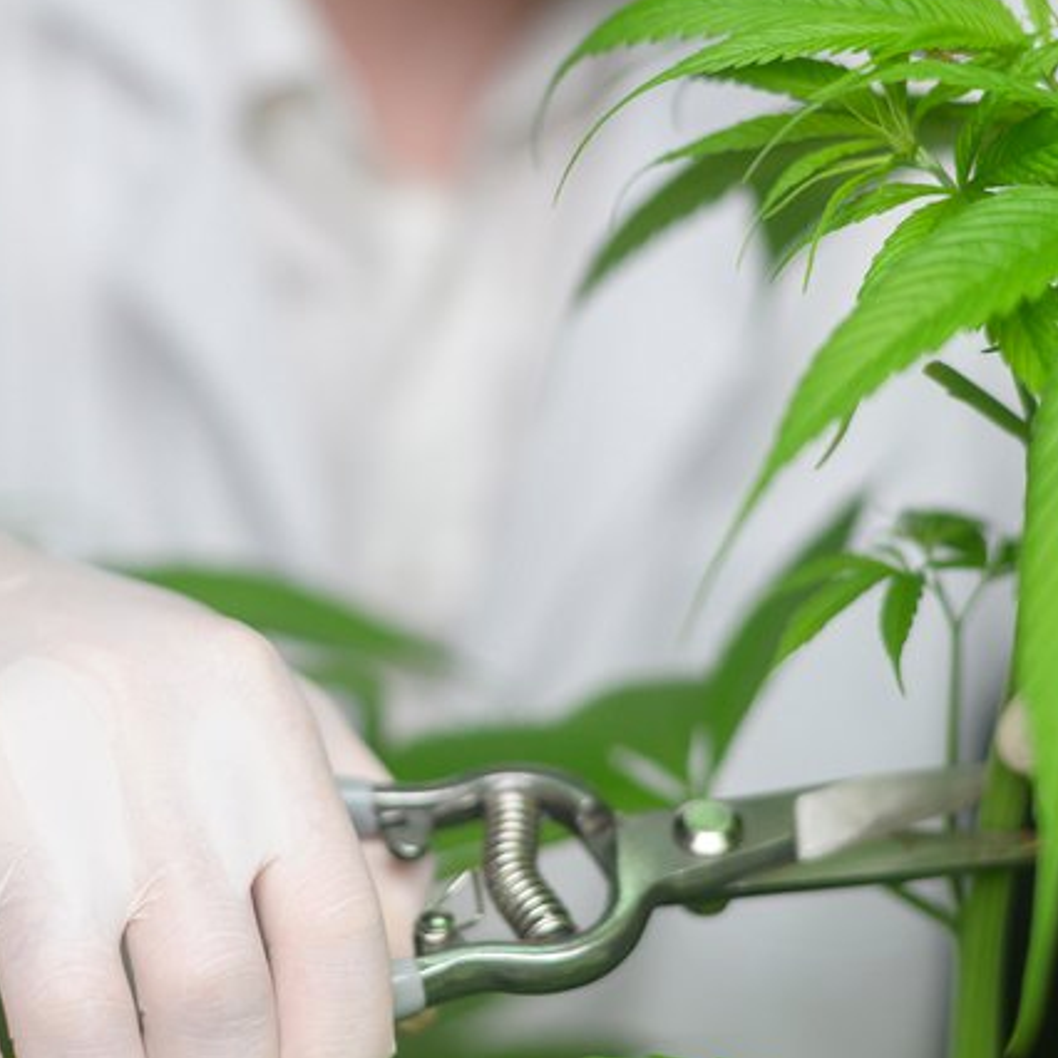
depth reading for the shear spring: 51 cm.
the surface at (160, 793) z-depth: 53 cm.
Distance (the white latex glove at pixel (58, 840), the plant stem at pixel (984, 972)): 16 cm.
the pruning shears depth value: 51 cm.
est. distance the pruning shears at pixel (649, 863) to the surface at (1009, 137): 15 cm.
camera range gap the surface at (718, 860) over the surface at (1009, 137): 9 cm.
